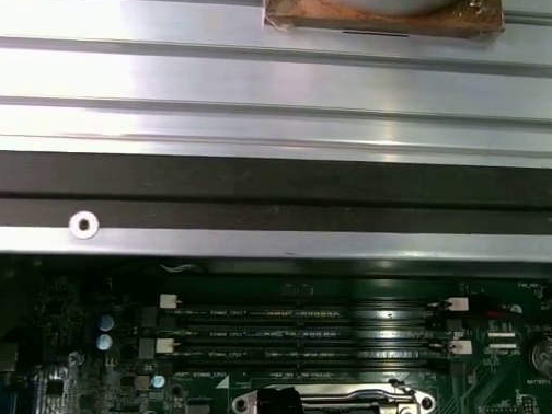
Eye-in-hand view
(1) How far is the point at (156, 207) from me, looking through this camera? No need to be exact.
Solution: Close to 8 centimeters.
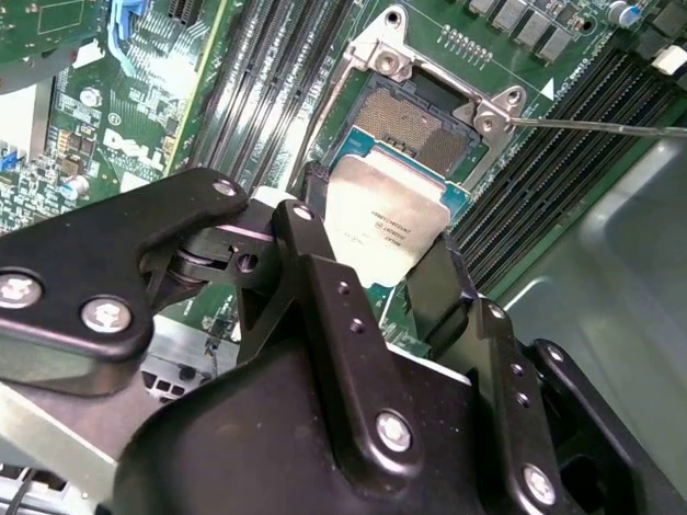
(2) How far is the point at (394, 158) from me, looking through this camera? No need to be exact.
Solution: Close to 14 centimeters.
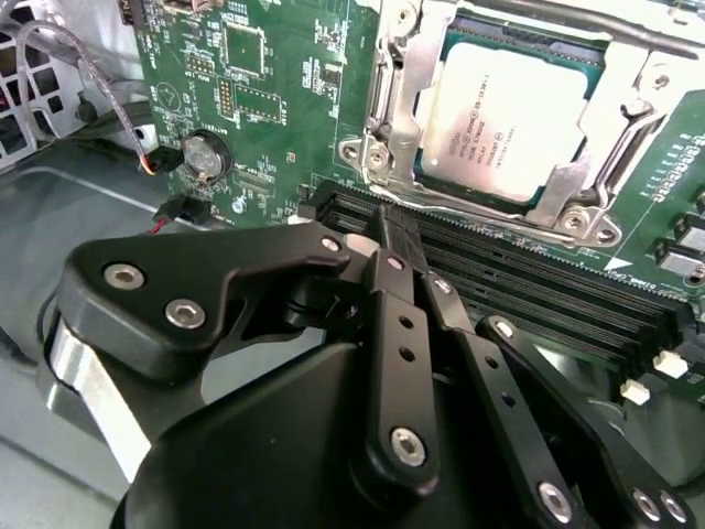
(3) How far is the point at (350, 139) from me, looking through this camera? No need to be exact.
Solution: Close to 16 centimeters.
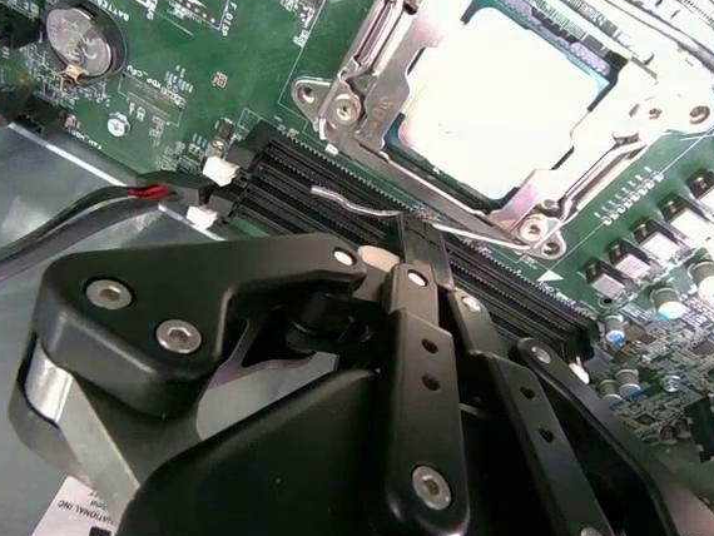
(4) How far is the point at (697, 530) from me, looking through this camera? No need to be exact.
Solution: Close to 8 centimeters.
